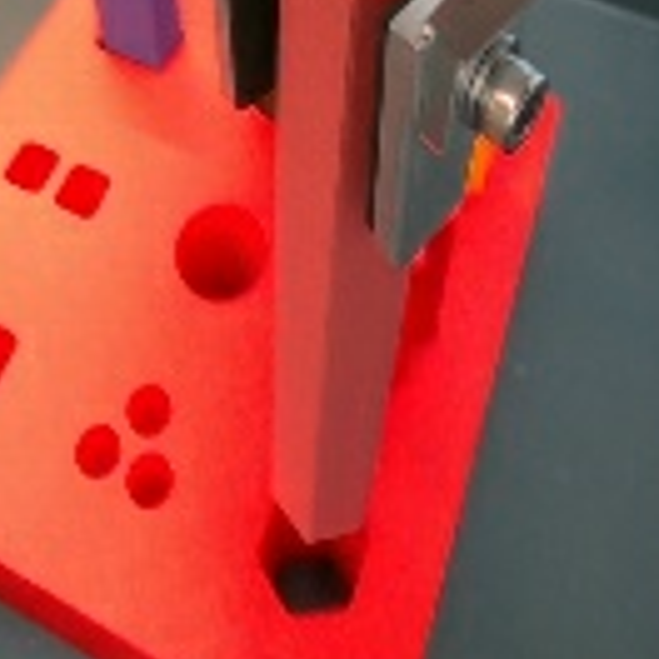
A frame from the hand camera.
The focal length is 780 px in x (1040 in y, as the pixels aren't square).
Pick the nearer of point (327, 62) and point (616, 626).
Point (327, 62)
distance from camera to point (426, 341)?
Approx. 28.6 cm
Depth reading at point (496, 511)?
Approx. 31.5 cm
